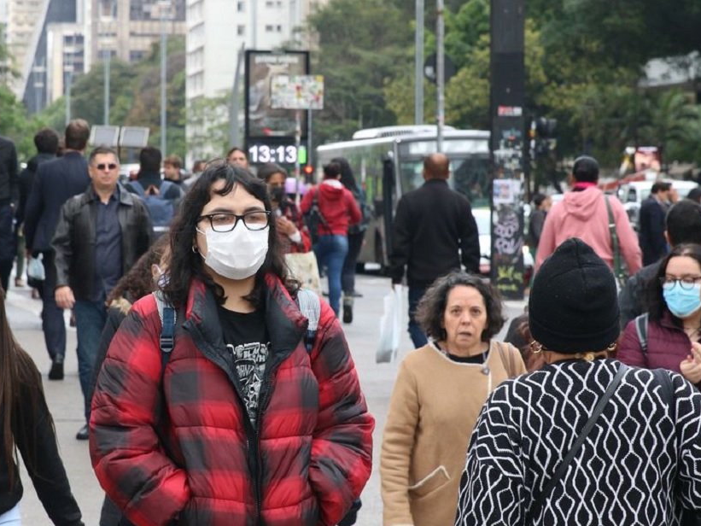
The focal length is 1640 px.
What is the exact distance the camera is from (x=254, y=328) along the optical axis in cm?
389

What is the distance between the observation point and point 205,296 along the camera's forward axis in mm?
3850

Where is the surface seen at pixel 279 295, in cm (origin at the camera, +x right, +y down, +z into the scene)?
(-17, 8, 392)

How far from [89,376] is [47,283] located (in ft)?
6.50

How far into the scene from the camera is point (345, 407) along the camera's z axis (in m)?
3.93

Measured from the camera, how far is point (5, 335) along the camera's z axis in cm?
476

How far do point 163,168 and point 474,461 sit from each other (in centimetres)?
1591

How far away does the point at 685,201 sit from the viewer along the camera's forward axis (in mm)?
7587

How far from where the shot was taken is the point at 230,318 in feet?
12.8

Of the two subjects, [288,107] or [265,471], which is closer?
[265,471]

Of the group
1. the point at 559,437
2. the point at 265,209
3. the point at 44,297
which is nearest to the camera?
the point at 559,437

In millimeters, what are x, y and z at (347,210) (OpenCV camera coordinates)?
(-37, -561, 17559)

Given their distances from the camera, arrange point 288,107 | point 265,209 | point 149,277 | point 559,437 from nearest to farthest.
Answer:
point 559,437 → point 265,209 → point 149,277 → point 288,107

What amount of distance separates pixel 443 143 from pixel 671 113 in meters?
49.7

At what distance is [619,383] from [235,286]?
1.04 meters

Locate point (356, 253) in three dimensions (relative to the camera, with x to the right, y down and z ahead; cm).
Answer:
(7, -12, 1939)

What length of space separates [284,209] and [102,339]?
30.7 feet

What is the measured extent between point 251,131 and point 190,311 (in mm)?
33475

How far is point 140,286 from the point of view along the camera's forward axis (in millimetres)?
5862

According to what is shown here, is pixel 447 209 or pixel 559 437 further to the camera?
pixel 447 209

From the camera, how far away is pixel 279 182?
1362 centimetres

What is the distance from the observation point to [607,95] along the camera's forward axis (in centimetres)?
6196

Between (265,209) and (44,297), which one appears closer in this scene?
(265,209)
